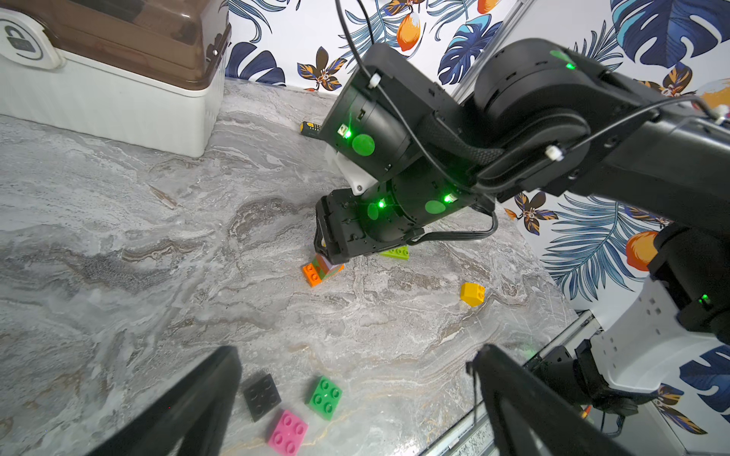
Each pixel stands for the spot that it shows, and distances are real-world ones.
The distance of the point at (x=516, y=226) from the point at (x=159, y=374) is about 82 centimeters.
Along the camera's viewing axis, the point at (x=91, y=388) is 25 centimeters out.
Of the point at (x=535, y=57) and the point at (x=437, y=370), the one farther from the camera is the point at (x=437, y=370).
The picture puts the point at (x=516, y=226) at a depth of 73 centimeters.
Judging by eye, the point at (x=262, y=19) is 54 centimeters from the camera.
